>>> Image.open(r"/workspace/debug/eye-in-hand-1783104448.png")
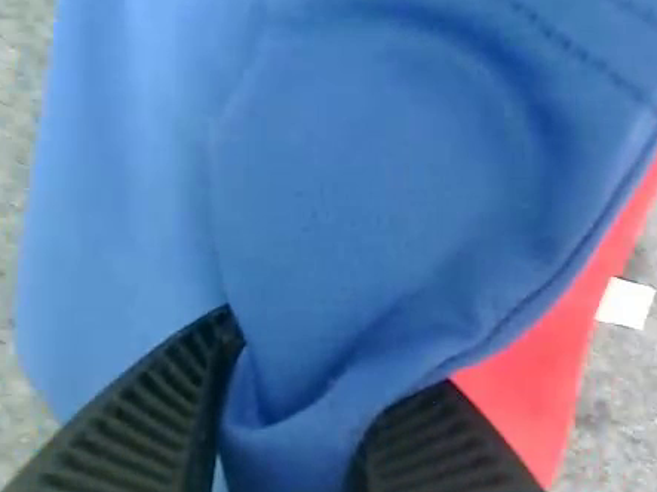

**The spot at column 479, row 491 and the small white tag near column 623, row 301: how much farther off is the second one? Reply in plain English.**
14.0cm, approximately.

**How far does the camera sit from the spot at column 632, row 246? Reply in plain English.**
22.4cm, roughly.

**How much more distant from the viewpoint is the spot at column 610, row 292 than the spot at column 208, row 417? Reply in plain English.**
I'd say 12.1cm.

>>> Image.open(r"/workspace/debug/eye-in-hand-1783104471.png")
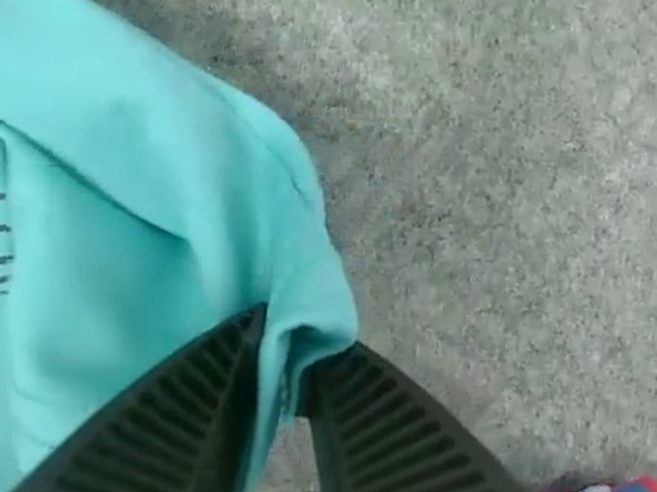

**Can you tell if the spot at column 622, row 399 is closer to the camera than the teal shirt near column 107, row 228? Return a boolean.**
false

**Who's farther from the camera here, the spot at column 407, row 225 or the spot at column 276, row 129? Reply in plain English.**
Looks like the spot at column 407, row 225.

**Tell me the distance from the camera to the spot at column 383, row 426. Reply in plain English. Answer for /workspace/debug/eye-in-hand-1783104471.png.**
It's about 10.2cm away.

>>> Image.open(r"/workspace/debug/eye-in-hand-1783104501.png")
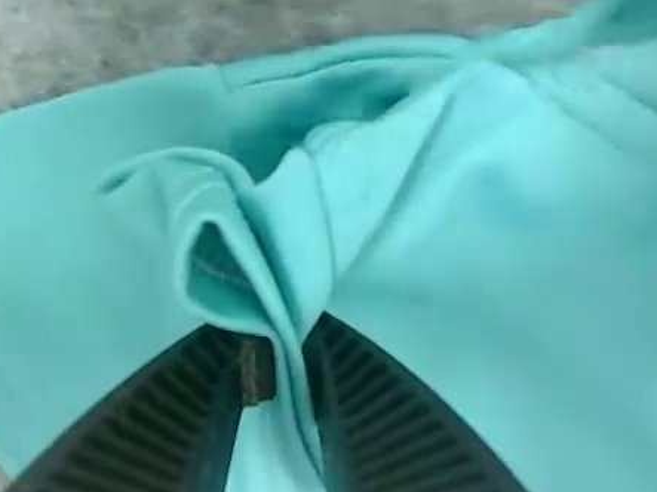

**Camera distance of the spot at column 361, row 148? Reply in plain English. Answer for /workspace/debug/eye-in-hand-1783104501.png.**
The spot at column 361, row 148 sits about 12.9cm away.

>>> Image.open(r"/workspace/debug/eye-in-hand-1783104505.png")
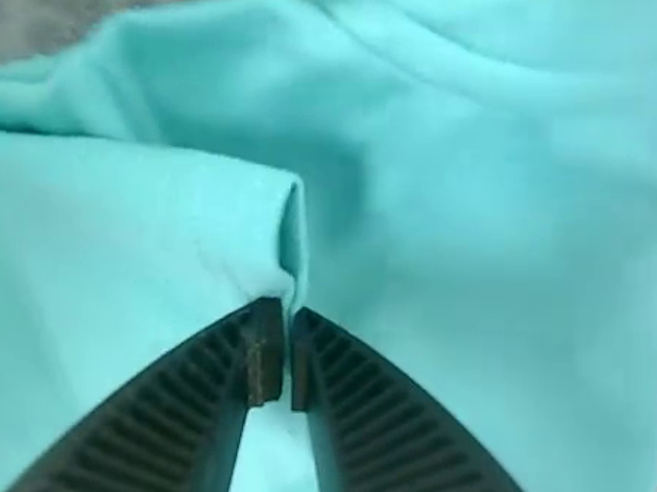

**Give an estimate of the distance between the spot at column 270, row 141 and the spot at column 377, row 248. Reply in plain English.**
That's roughly 3.3cm.

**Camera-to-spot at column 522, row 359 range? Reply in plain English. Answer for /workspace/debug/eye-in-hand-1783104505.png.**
That's 15.7cm.

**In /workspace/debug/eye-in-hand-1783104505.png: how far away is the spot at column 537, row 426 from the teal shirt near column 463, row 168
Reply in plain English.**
It's about 7.1cm.

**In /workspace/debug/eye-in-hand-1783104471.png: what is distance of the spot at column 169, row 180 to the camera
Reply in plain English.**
The camera is 14.9cm from the spot at column 169, row 180.

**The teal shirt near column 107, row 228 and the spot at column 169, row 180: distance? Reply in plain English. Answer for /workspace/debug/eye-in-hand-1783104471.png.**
Straight line: 2.0cm.

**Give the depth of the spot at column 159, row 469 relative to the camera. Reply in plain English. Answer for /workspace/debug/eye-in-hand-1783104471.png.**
Depth: 9.1cm.

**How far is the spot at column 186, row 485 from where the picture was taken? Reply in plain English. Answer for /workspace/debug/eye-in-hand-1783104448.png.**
8.9cm, roughly.

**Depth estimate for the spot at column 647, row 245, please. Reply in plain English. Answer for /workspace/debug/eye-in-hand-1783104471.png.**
Approximately 24.9cm.

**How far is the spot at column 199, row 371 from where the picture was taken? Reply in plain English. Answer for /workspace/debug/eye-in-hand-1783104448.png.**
The camera is 10.8cm from the spot at column 199, row 371.

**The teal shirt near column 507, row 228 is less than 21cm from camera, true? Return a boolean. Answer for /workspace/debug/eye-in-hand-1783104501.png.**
true

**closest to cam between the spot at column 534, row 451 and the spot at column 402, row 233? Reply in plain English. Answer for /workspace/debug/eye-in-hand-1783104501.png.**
The spot at column 402, row 233 is closer to the camera.

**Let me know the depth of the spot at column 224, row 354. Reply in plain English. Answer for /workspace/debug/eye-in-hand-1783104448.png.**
11.7cm.

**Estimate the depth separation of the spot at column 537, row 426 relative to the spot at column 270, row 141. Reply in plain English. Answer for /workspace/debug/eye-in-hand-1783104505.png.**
About 3.2cm further away.

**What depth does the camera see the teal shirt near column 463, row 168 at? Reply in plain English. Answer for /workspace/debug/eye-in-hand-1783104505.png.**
It's roughly 13.5cm from the lens.

